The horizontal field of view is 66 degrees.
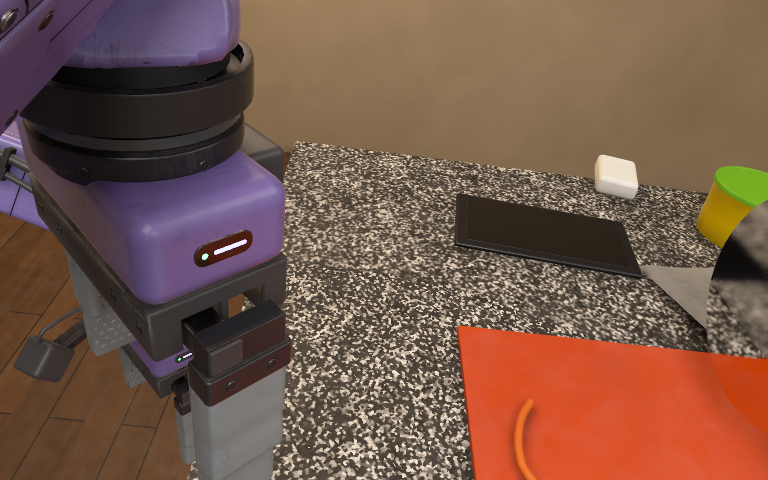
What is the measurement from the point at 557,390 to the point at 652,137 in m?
2.270

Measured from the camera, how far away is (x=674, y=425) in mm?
724

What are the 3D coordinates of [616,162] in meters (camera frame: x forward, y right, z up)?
(1.256, 0.496, 0.165)

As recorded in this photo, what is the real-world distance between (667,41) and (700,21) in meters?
0.136

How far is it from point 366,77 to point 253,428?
2455 mm

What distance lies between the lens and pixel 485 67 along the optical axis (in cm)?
250.3

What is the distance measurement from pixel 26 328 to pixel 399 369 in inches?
55.61

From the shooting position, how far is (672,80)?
2.520m

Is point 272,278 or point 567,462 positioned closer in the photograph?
point 272,278

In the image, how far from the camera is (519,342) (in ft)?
2.651

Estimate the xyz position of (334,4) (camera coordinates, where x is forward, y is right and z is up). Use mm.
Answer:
(2366, -199, 947)

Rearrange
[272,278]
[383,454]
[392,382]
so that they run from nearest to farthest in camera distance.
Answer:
[272,278] < [383,454] < [392,382]

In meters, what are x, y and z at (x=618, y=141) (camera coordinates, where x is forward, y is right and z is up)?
(2.689, 1.072, 0.450)

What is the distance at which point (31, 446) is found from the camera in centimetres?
140.6

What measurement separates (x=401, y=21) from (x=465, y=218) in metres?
1.596

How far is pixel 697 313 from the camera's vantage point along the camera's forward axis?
2.971 ft

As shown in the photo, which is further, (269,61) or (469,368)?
(269,61)

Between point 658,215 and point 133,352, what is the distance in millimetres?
1040

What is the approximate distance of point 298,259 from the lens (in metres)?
0.912

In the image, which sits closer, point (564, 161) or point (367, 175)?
point (367, 175)

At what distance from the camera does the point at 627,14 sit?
236.6 centimetres

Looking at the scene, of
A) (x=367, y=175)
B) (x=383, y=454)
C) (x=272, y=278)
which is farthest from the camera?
(x=367, y=175)

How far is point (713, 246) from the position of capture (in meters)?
1.105
